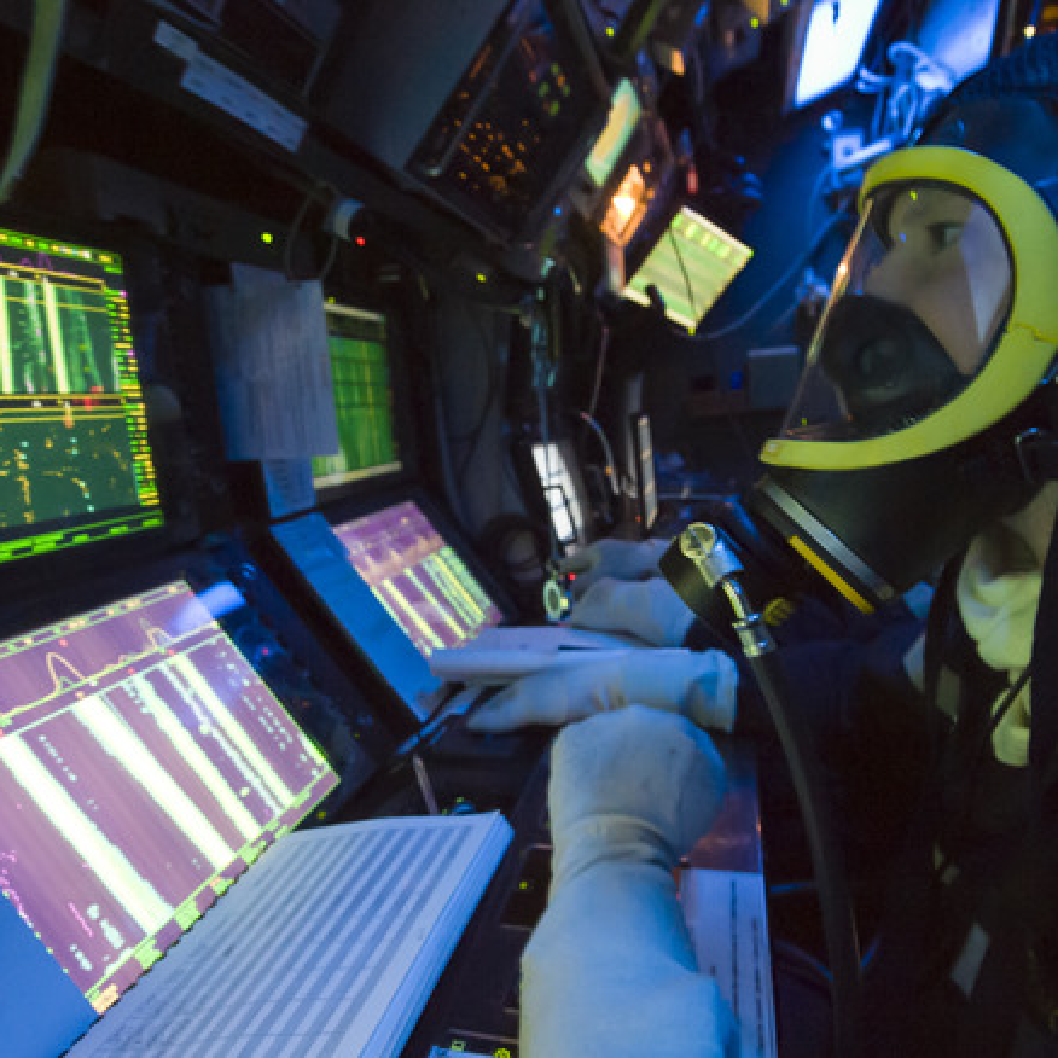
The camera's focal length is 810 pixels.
Now find how far the white glove at pixel <617, 689> is from the computer monitor at pixel <107, 769>. Give it in centimetres.
40.8 cm
Tell me how wide the yellow mask rim at pixel <1015, 336> is. Give it in centimetres.
14.2 cm
Could you check which is nearer to the camera, the white glove at pixel <617, 689> or the computer monitor at pixel <107, 769>?
the computer monitor
checking depth order, the yellow mask rim at pixel <1015, 336> or the paper document at pixel <522, 653> nearer the camera?
the yellow mask rim
